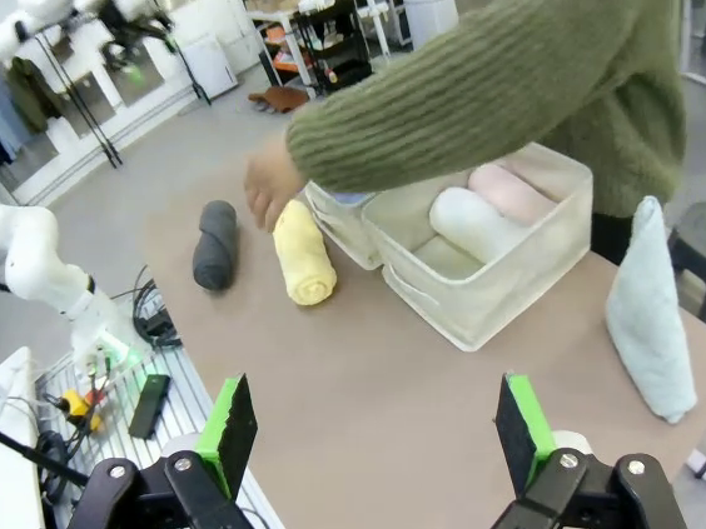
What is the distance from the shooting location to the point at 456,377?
1.917 feet

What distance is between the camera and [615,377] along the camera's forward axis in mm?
508

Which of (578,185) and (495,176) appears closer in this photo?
(578,185)

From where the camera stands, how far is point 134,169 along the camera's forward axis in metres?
3.562

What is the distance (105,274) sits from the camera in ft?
8.629

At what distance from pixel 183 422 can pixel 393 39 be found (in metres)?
3.514

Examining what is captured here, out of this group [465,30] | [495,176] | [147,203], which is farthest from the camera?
[147,203]

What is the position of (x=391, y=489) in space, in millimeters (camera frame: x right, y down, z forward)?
(45, 276, 509)

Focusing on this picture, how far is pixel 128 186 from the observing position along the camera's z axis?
3.365m

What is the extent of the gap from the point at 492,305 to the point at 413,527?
0.954ft

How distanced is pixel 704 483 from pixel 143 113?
4873 millimetres

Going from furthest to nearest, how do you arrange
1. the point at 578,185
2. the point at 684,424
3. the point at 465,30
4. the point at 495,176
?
the point at 495,176, the point at 578,185, the point at 684,424, the point at 465,30

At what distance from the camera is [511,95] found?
1.215 feet

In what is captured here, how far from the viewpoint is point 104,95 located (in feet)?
12.039

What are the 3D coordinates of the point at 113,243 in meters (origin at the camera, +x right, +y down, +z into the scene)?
(-1.660, -0.146, 2.852)

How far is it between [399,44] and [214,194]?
3.059 meters

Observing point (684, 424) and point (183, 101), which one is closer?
point (684, 424)

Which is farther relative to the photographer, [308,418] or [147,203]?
[147,203]

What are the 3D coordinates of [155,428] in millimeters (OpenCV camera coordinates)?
(-411, 340, 844)

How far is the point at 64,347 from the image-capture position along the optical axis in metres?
2.358

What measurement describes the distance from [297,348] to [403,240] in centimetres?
24.1

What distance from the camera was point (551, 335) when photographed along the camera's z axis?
578 millimetres

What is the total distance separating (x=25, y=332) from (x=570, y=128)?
337.4cm
